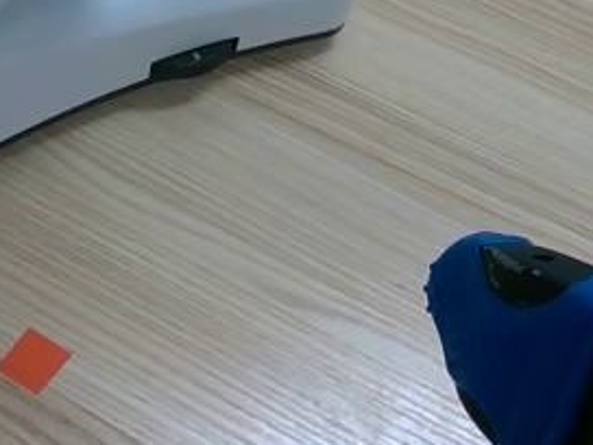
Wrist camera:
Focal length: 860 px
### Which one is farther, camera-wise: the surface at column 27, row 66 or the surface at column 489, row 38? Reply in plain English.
That would be the surface at column 489, row 38.

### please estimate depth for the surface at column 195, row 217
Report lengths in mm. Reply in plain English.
Approximately 345 mm.

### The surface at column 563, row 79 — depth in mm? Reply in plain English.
439 mm, roughly.

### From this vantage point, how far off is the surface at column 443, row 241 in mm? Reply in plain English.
Its depth is about 367 mm.

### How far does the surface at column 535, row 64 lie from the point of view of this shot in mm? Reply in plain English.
Roughly 441 mm.

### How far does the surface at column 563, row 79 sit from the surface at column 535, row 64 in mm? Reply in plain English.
About 15 mm apart.

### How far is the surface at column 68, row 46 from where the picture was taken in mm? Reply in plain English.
About 315 mm from the camera.

